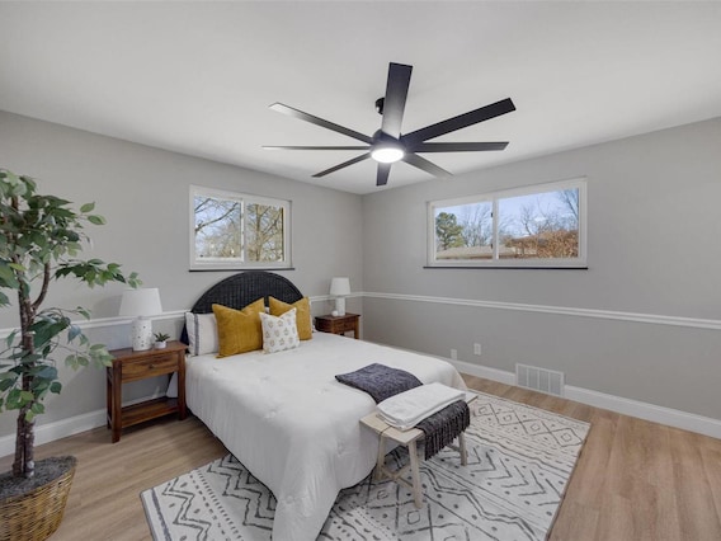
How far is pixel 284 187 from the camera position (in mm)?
4198

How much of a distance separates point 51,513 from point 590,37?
3.73 metres

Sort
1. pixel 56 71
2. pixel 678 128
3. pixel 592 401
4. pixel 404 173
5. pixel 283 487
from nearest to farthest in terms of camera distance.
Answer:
1. pixel 283 487
2. pixel 56 71
3. pixel 678 128
4. pixel 592 401
5. pixel 404 173

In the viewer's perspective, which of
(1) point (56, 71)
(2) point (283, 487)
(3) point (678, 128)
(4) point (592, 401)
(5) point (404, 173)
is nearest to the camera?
(2) point (283, 487)

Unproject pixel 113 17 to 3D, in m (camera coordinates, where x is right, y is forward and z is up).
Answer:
(-1.16, 1.55, 1.20)

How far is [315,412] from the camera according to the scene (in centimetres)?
186

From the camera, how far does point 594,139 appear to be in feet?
9.28

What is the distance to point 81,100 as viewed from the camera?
7.59 feet

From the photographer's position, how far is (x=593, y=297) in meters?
2.99

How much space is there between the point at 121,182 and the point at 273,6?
2.36 metres

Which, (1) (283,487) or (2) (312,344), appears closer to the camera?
(1) (283,487)

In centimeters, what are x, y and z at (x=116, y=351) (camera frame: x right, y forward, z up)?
(-209, 281, -69)

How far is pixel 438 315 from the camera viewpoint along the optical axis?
423cm

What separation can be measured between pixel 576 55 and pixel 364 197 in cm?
365

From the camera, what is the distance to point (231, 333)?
3.07 m

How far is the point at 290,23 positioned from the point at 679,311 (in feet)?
11.8

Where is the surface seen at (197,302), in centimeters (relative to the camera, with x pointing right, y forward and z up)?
(-171, 341, -34)

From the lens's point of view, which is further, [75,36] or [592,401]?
[592,401]

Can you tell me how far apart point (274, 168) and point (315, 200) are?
88 centimetres

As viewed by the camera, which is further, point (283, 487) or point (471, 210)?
point (471, 210)

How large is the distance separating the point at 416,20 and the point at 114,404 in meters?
3.29

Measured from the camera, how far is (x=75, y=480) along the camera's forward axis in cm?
215

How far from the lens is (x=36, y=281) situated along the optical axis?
8.52 feet
